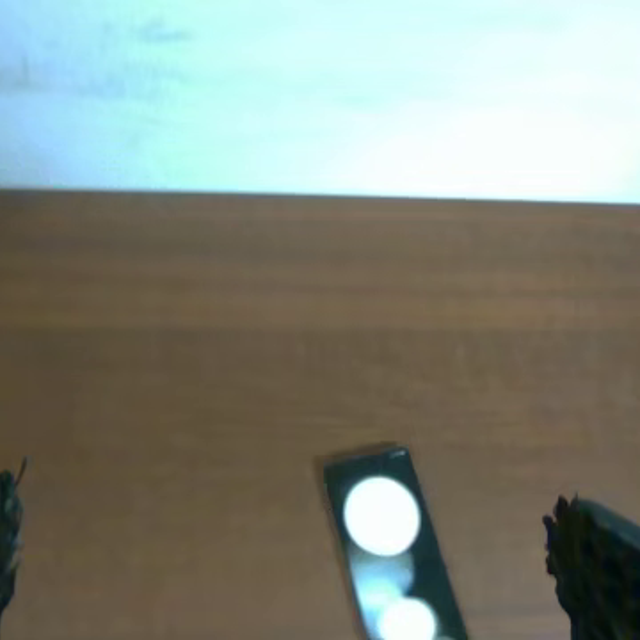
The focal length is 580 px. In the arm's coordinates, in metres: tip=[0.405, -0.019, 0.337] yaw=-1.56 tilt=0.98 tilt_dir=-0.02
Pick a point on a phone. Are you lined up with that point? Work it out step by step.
Phone: pixel (384, 527)
Where the gripper would land if lowered straight down: (267, 624)
Error right in the image ≈ 0.084 m
Error up in the image ≈ 0.064 m
Image right, in the arm's axes = (cos(yaw), sin(yaw)) = (cos(-1.56), sin(-1.56)) = (0.011, -1.000)
Image up, in the arm's axes = (-sin(yaw), cos(yaw)) = (1.000, 0.011)
Move = error right × image right + error up × image up = 0.084 × (0.011, -1.000) + 0.064 × (1.000, 0.011) = (0.065, -0.083) m
New position = tip + move = (0.405, -0.019) + (0.065, -0.083) = (0.470, -0.102) m
Length of the move = √(0.065² + (-0.083)²) = 0.105 m
Lined up (within 0.02 m)? 0.105 ≥ 0.02, so no
